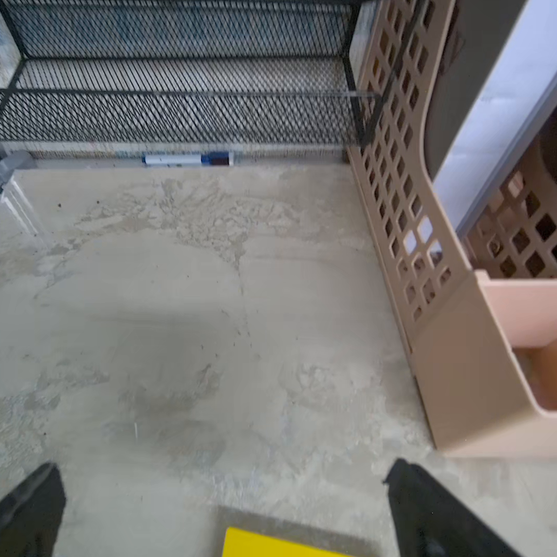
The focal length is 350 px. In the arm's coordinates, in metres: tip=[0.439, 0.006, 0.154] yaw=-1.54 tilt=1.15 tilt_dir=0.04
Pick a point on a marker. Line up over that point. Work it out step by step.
Marker: at (185, 159)
Spot straight below the gripper: (244, 534)
Offset right in the image ≈ -0.065 m
Offset up in the image ≈ 0.347 m
Image right, in the arm's axes = (cos(yaw), sin(yaw)) = (cos(-1.54), sin(-1.54)) = (0.031, -1.000)
Image up, in the arm's axes = (-sin(yaw), cos(yaw)) = (1.000, 0.031)
Move = offset right * image right + offset up * image up = -0.065 * (0.031, -1.000) + 0.347 * (1.000, 0.031) = (0.345, 0.076) m
New position = tip + move = (0.439, 0.006) + (0.345, 0.076) = (0.784, 0.082) m
Length of the move = sqrt(0.345^2 + 0.076^2) = 0.353 m
Lined up to begin with (within 0.02 m)? 0.353 >= 0.02, so no
